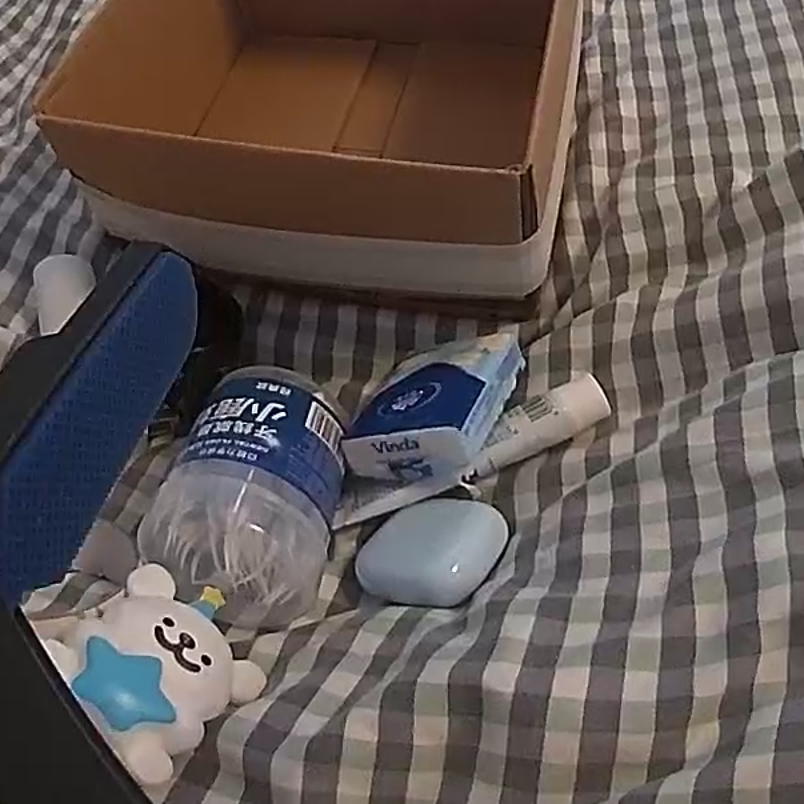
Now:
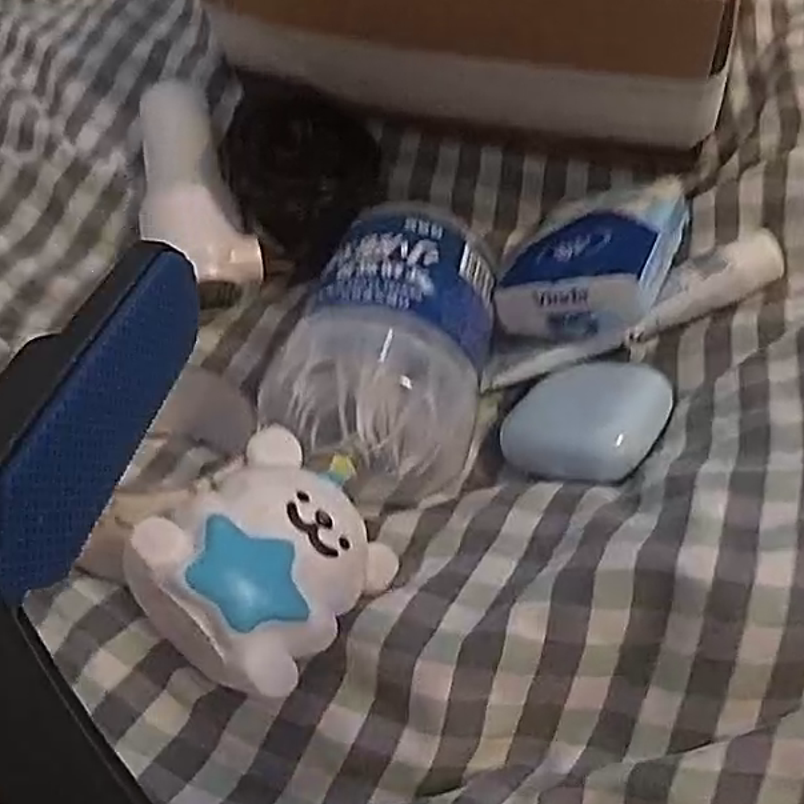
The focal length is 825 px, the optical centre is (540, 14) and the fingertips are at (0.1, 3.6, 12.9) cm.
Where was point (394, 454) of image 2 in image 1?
[262, 585]
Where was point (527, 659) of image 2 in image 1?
[364, 757]
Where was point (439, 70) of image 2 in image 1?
[287, 246]
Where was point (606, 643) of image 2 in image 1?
[431, 744]
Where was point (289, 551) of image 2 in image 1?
[157, 666]
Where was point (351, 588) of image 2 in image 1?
[217, 698]
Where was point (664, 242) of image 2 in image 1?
[492, 391]
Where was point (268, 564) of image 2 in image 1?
[140, 677]
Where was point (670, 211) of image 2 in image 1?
[499, 361]
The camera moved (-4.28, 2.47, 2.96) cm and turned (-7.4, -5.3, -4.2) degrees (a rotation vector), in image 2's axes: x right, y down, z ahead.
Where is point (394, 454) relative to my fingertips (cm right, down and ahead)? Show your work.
Match in image 1: (262, 585)
Lens distortion: too large to triangulate
Estimated depth ~ 21.5 cm
Right of the camera ~ -4.3 cm
Down from the camera ~ 12.9 cm
From the fingertips = (right, down, depth) - fingertips = (-4.3, 12.9, 21.5) - (0.1, 3.6, 12.9) = (-4.4, 9.3, 8.6) cm
Would closing now pinch that exact spot? no
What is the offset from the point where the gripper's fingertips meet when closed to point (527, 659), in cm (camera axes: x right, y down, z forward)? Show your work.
Match in image 1: (364, 757)
Lens distortion: too large to triangulate
Estimated depth ~ 15.1 cm
Right of the camera ~ -0.3 cm
Down from the camera ~ 15.3 cm
From the fingertips = (right, down, depth) - fingertips = (-0.3, 15.3, 15.1) - (0.1, 3.6, 12.9) = (-0.4, 11.7, 2.2) cm
Would closing now pinch that exact spot? no
